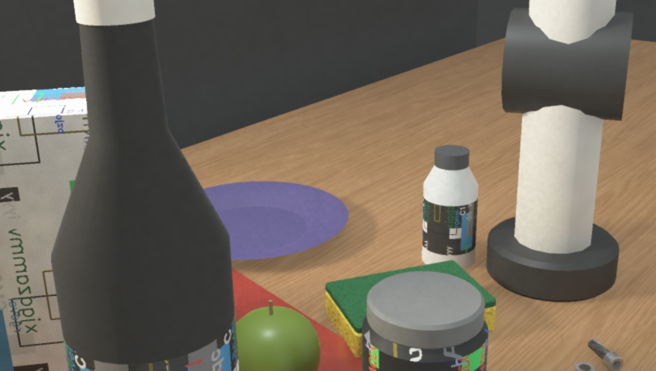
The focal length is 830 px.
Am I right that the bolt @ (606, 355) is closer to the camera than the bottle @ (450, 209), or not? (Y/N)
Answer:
Y
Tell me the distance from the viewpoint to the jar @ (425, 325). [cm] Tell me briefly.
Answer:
Approximately 44.5 centimetres.
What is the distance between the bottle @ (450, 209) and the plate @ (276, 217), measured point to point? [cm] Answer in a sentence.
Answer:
It comes to 20.2 centimetres.
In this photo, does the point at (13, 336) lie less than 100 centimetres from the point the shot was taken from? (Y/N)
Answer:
Y
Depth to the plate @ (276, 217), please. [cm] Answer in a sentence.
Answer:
The plate @ (276, 217) sits about 84.1 centimetres away.
